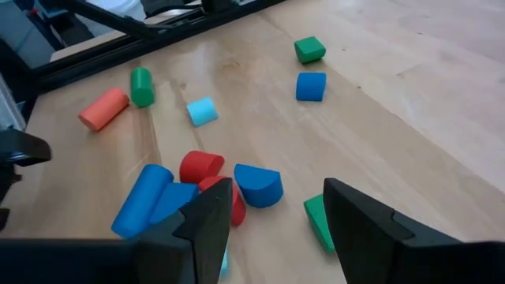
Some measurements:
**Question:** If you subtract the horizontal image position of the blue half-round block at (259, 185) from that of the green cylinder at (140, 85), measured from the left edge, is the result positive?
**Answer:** No

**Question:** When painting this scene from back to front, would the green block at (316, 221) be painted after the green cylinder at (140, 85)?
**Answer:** Yes

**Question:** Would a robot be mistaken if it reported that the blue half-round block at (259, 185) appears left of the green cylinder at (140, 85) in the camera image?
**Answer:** Yes

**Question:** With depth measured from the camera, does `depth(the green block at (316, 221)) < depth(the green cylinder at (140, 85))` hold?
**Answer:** Yes

